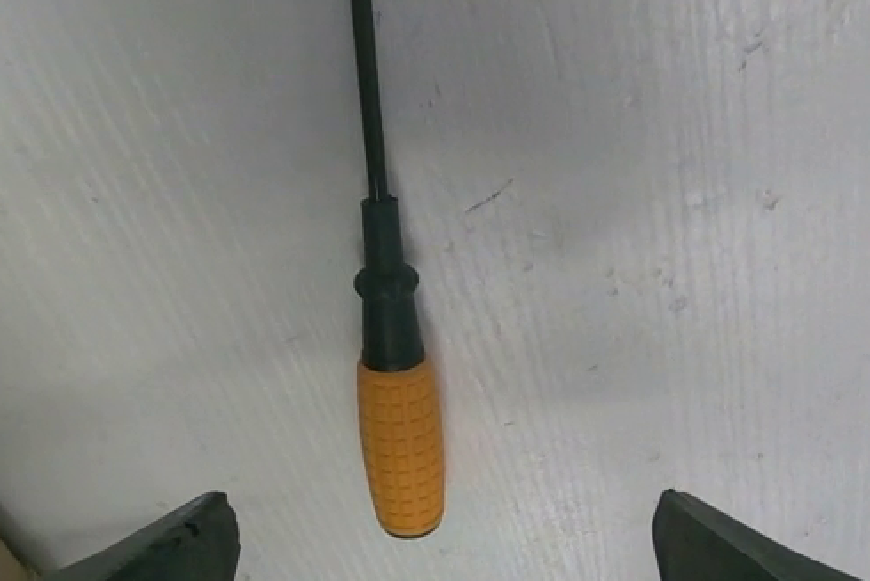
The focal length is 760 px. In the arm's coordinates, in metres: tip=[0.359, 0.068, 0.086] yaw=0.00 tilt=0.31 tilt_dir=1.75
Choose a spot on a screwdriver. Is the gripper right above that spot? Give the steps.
Screwdriver: pixel (398, 402)
Where the gripper would land: (467, 339)
Offset right in the image ≈ -0.017 m
Offset up in the image ≈ -0.008 m
Image right, in the arm's axes = (cos(yaw), sin(yaw)) = (cos(0.00), sin(0.00)) = (1.000, 0.000)
Image up, in the arm's axes = (-sin(yaw), cos(yaw)) = (0.000, 1.000)
Move = offset right · image right + offset up · image up = -0.017 · (1.000, 0.000) + (-0.008) · (0.000, 1.000) = (-0.017, -0.008) m
Target = tip + move = (0.359, 0.068) + (-0.017, -0.008) = (0.342, 0.060) m
Length of the move = √((-0.017)² + (-0.008)²) = 0.019 m
Lined up (within 0.02 m)? 0.019 < 0.02, so yes
